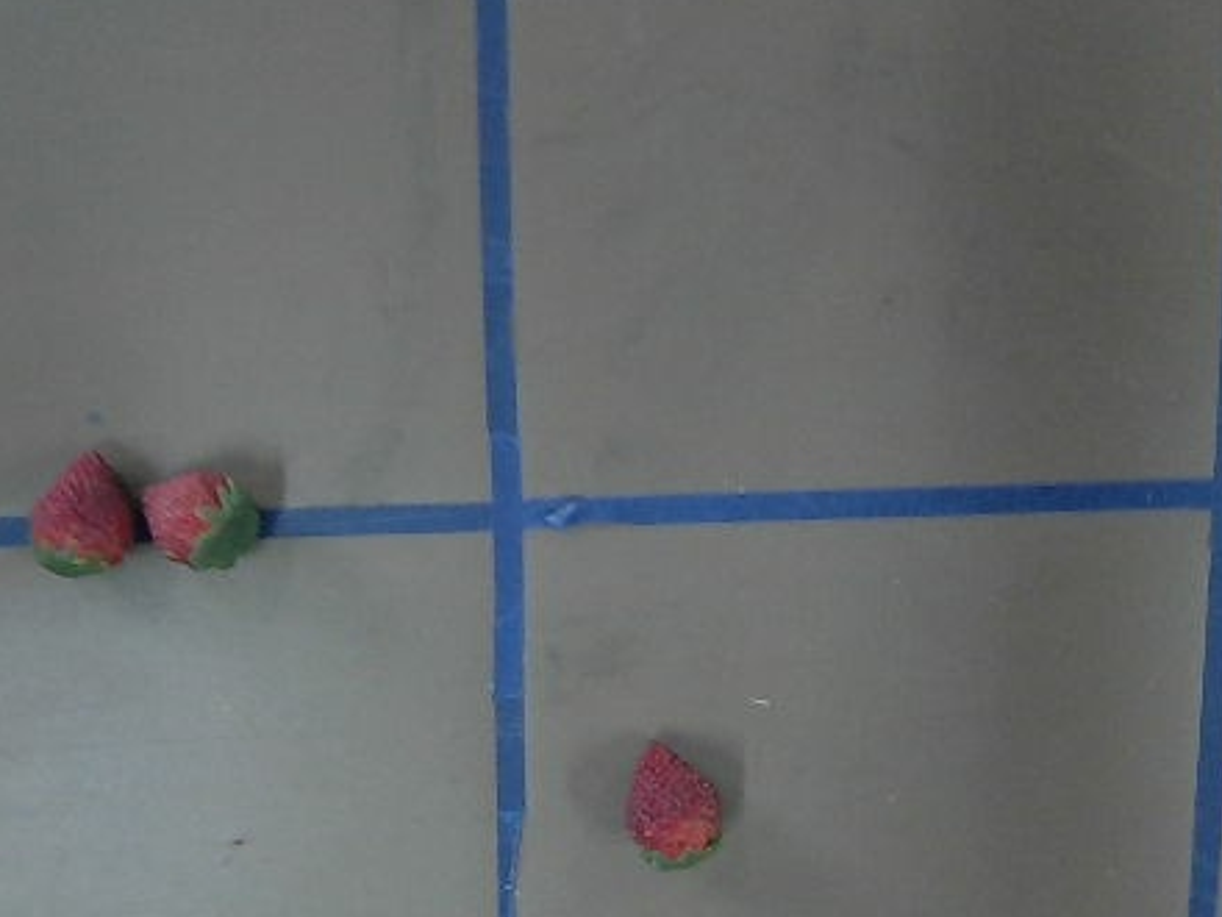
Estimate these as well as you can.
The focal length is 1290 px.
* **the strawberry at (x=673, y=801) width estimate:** 1.4 inches.
